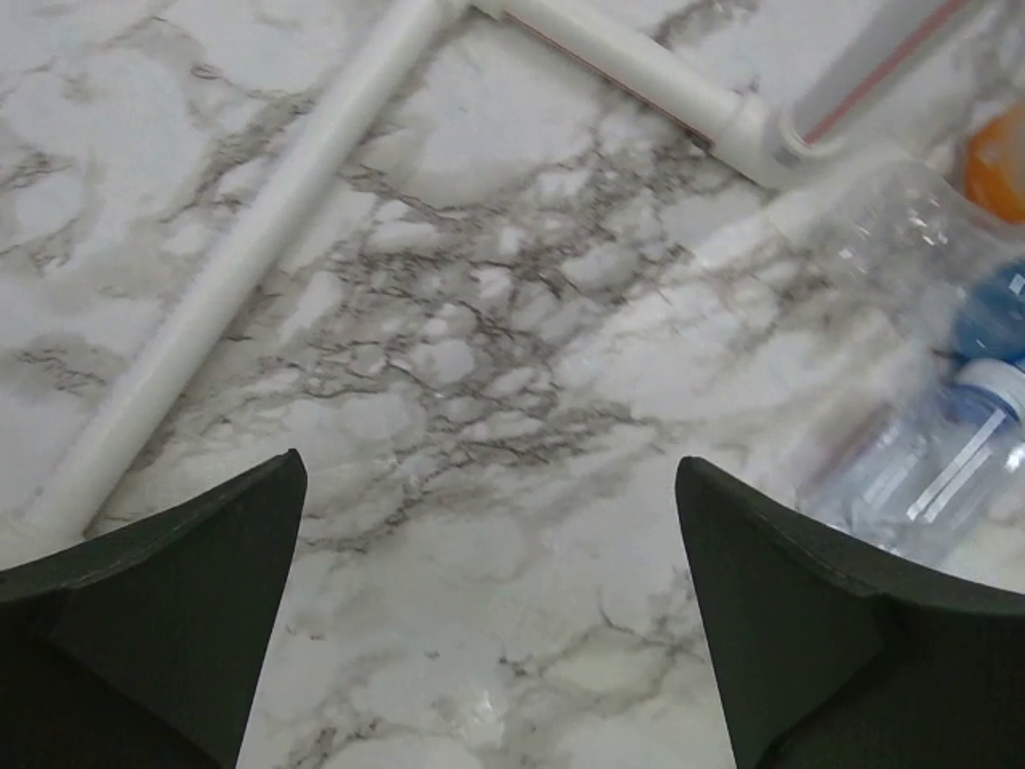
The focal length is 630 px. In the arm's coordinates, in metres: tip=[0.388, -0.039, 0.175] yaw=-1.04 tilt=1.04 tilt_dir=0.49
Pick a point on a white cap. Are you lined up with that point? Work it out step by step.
White cap: at (998, 377)
Spot straight below the gripper: (480, 483)
Offset right in the image ≈ 0.250 m
Offset up in the image ≈ 0.050 m
Image right, in the arm's axes = (cos(yaw), sin(yaw)) = (cos(-1.04), sin(-1.04)) = (0.506, -0.862)
Image up, in the arm's axes = (-sin(yaw), cos(yaw)) = (0.862, 0.506)
Move = offset right · image right + offset up · image up = 0.250 · (0.506, -0.862) + 0.050 · (0.862, 0.506) = (0.170, -0.190) m
New position = tip + move = (0.388, -0.039) + (0.170, -0.190) = (0.558, -0.229) m
Length of the move = √(0.170² + (-0.190)²) = 0.255 m
Lined up (within 0.02 m)? 0.255 ≥ 0.02, so no
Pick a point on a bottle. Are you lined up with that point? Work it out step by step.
Bottle: at (920, 476)
Spot straight below the gripper: (480, 483)
Offset right in the image ≈ 0.231 m
Offset up in the image ≈ 0.004 m
Image right, in the arm's axes = (cos(yaw), sin(yaw)) = (cos(-1.04), sin(-1.04)) = (0.506, -0.862)
Image up, in the arm's axes = (-sin(yaw), cos(yaw)) = (0.862, 0.506)
Move = offset right · image right + offset up · image up = 0.231 · (0.506, -0.862) + 0.004 · (0.862, 0.506) = (0.120, -0.197) m
New position = tip + move = (0.388, -0.039) + (0.120, -0.197) = (0.508, -0.236) m
Length of the move = √(0.120² + (-0.197)²) = 0.231 m
Lined up (within 0.02 m)? 0.231 ≥ 0.02, so no
